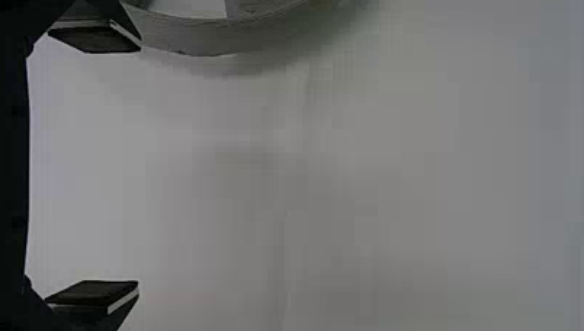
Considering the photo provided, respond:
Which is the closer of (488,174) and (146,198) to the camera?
(146,198)

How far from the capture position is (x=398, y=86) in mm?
286

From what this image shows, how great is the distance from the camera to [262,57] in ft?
0.883

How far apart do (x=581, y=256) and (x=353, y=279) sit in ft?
0.735

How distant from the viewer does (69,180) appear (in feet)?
0.780

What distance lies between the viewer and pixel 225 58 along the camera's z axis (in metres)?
0.263

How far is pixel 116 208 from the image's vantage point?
0.242 meters

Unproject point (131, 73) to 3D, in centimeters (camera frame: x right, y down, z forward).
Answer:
(-12.9, -7.4, 25.0)

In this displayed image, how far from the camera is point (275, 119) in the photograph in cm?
26.7

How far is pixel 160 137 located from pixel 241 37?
4.01 inches

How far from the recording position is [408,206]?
278mm

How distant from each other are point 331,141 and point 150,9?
0.184m

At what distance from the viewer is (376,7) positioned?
0.952 feet

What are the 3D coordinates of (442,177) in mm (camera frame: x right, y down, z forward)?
(137, 11, 284)

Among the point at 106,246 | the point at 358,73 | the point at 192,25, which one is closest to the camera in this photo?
the point at 192,25

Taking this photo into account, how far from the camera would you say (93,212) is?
23.9 centimetres

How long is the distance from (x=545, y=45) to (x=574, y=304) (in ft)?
0.821

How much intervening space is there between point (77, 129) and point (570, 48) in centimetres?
46.1

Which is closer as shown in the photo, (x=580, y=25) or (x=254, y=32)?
(x=254, y=32)

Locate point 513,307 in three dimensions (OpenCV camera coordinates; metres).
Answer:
(0.202, 0.129, 0.282)

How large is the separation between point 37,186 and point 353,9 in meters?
0.300

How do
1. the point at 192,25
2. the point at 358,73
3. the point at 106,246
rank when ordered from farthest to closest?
the point at 358,73 → the point at 106,246 → the point at 192,25

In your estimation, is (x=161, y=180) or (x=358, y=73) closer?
(x=161, y=180)
